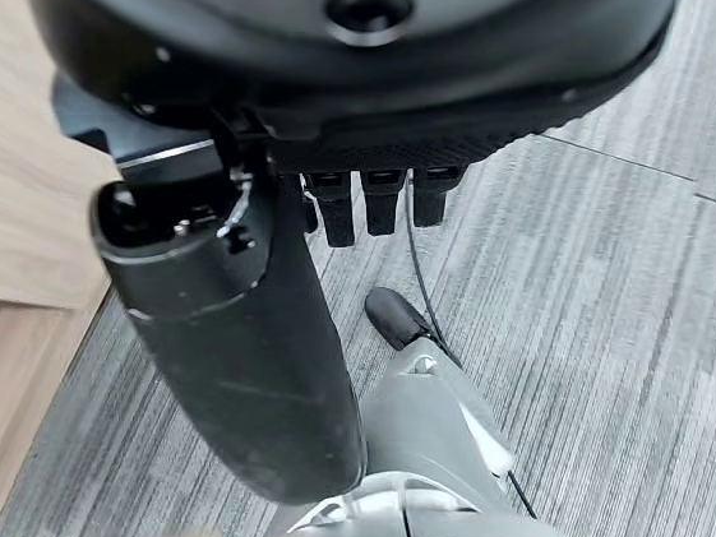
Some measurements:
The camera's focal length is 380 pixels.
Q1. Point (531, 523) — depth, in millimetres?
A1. 176 mm

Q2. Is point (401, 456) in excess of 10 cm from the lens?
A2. yes

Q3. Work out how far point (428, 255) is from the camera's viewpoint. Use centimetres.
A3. 63.3 cm

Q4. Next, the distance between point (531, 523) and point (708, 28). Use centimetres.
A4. 87.2 cm

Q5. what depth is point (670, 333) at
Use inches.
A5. 22.8 in

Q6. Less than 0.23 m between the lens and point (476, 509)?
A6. yes

